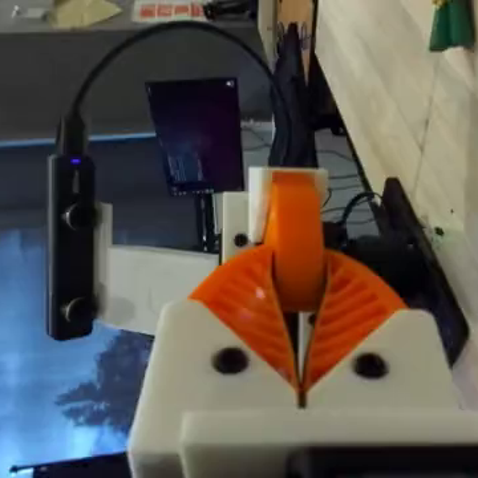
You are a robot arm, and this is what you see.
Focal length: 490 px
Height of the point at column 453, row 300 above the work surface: 0 cm.
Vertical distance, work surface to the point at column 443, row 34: 2 cm.
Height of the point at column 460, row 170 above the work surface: 0 cm.
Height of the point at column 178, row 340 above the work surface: 20 cm.
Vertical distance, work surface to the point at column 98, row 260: 27 cm.
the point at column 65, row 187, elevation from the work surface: 29 cm.
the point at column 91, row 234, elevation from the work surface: 28 cm.
